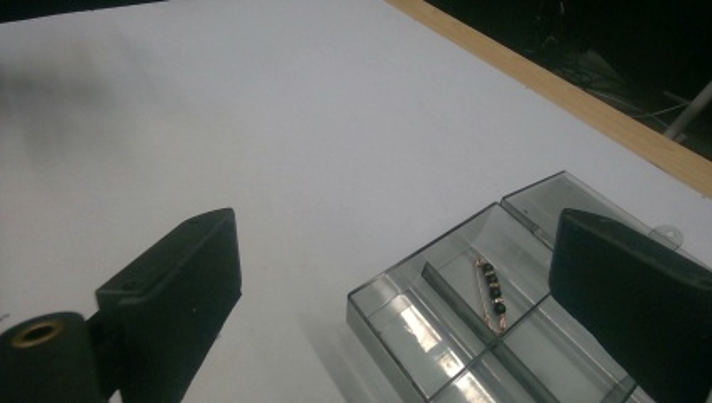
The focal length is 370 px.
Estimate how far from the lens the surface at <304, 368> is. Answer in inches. Approx. 8.1 inches.
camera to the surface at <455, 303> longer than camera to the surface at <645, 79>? No.
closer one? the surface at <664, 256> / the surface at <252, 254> The surface at <664, 256>.
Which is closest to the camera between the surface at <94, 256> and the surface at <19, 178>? The surface at <94, 256>.
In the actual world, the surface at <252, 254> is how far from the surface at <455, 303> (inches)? Approx. 5.5 inches.
